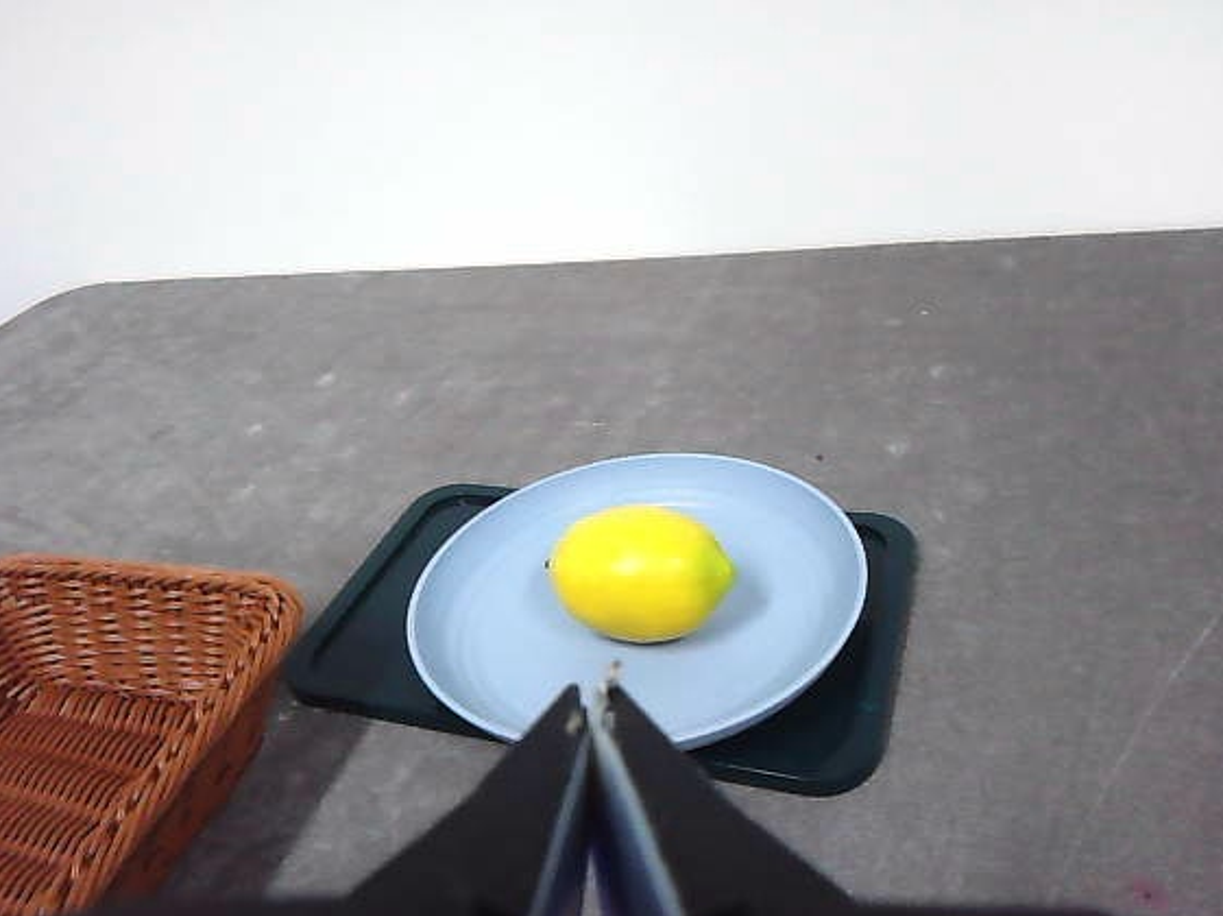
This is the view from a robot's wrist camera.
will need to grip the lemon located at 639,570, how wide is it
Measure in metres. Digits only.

0.066

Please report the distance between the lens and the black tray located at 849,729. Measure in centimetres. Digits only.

36.9

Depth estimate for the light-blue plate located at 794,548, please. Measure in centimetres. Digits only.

44.2

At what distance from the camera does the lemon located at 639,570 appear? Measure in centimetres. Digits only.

38.5

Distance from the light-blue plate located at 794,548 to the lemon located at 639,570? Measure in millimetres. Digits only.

92

